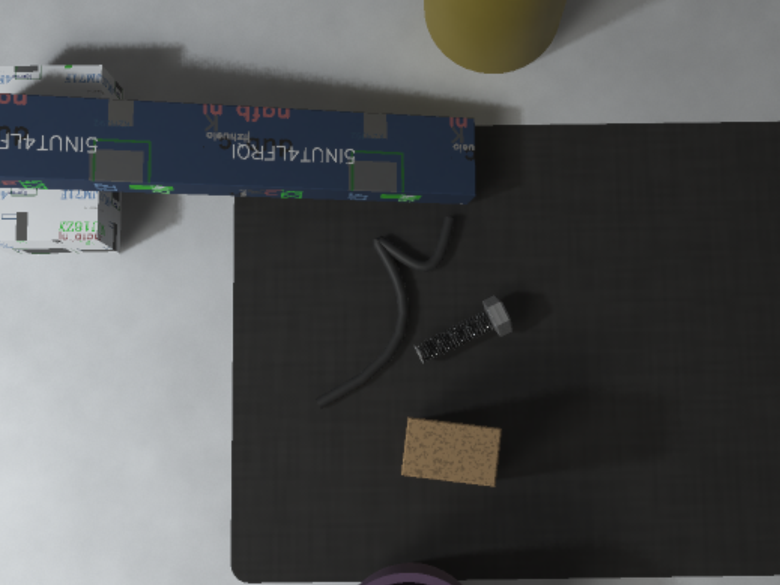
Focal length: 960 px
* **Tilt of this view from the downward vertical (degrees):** 9°
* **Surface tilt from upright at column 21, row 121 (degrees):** 79°
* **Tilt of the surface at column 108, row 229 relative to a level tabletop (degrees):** 90°
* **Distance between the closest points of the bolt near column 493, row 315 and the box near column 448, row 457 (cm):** 3.0 cm
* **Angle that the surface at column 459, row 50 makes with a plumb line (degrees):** 0°
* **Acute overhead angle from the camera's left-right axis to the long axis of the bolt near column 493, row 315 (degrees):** 26°
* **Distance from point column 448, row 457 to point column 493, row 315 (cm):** 9.1 cm
